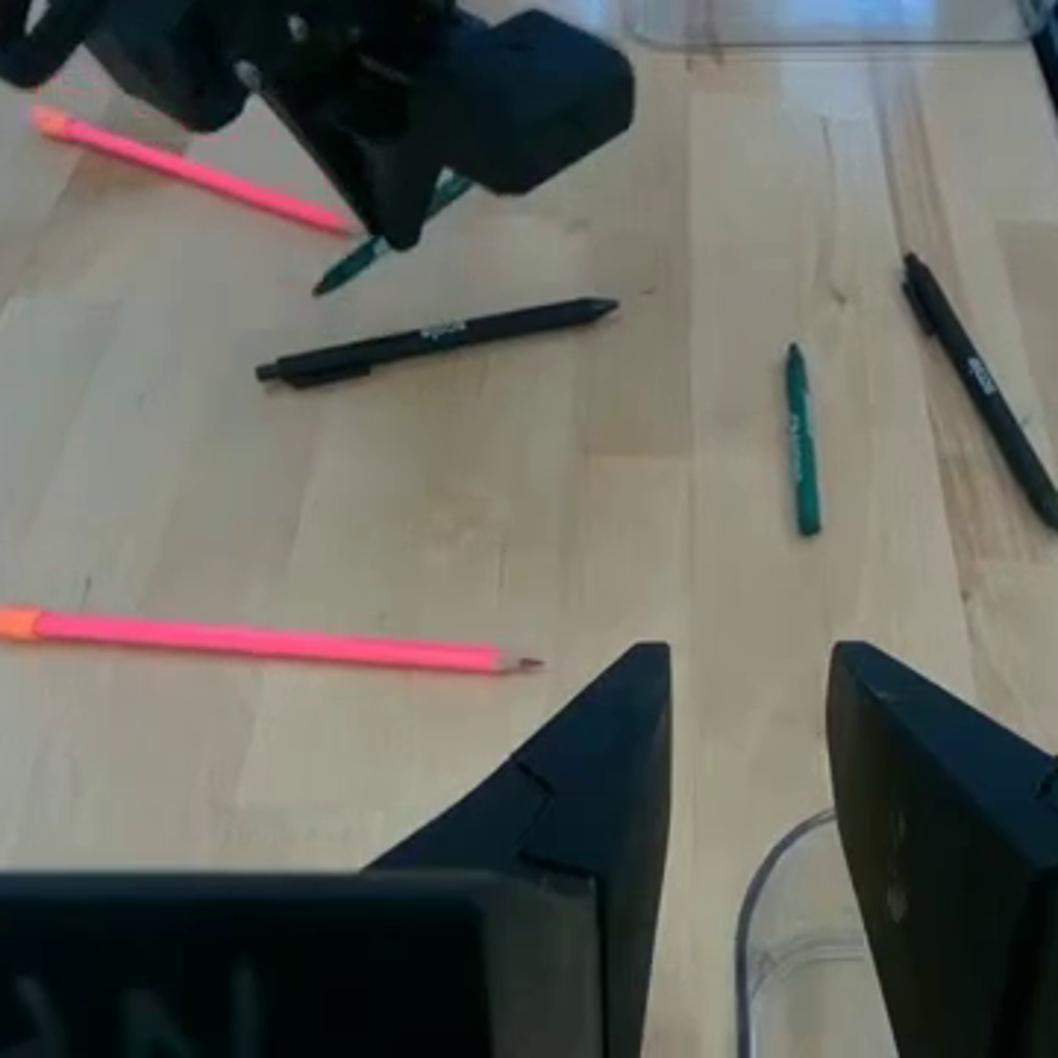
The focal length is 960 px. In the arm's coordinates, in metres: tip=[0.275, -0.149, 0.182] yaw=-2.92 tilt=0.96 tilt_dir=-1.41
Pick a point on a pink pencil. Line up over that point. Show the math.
Pink pencil: at (16, 621)
Spot straight below the gripper: (645, 994)
Error right in the picture ≈ -0.210 m
Error up in the picture ≈ 0.109 m
Picture right, in the arm's axes = (cos(yaw), sin(yaw)) = (cos(-2.92), sin(-2.92)) = (-0.976, -0.220)
Picture up, in the arm's axes = (-sin(yaw), cos(yaw)) = (0.220, -0.976)
Move = error right × picture right + error up × picture up = -0.210 × (-0.976, -0.220) + 0.109 × (0.220, -0.976) = (0.229, -0.060) m
Target = tip + move = (0.275, -0.149) + (0.229, -0.060) = (0.504, -0.209) m
Distance to move = √(0.229² + (-0.060)²) = 0.237 m
Lined up to begin with (within 0.02 m)? 0.237 ≥ 0.02, so no
